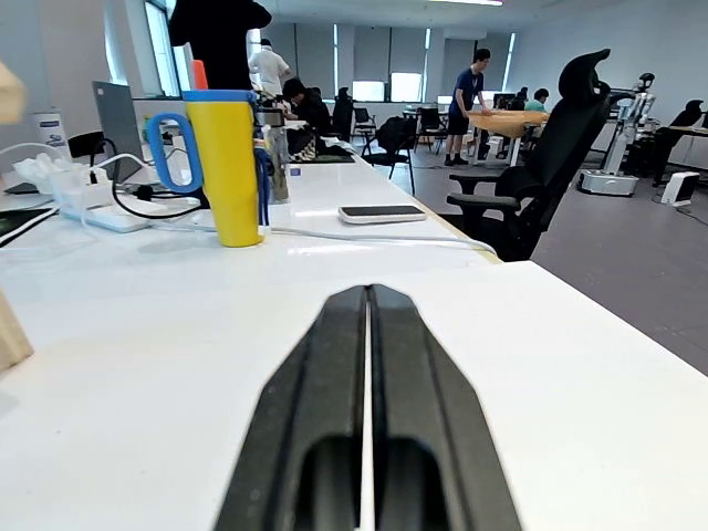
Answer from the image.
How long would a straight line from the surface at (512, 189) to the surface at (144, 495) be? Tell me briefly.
As the crow flies, the surface at (512, 189) to the surface at (144, 495) is 136.2 centimetres.
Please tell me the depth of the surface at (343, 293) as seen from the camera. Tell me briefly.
From the viewpoint of this photo, the surface at (343, 293) is 8.8 centimetres away.
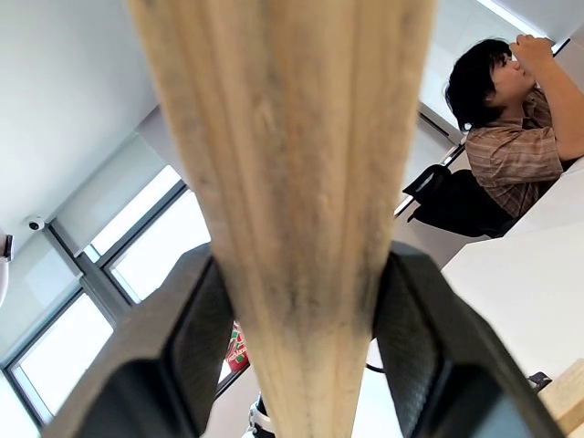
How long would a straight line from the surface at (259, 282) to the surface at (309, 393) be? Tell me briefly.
As the crow flies, the surface at (259, 282) to the surface at (309, 393) is 5.3 centimetres.
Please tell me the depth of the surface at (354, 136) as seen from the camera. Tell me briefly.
From the viewpoint of this photo, the surface at (354, 136) is 5.6 centimetres away.
